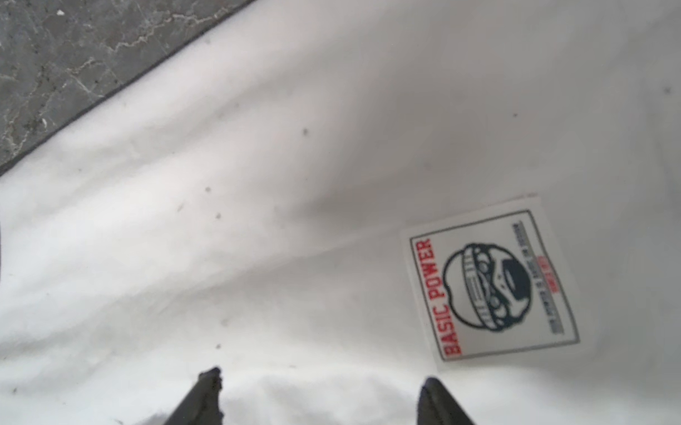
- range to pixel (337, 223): 130 mm
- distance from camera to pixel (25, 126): 161 mm
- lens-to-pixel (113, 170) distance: 151 mm
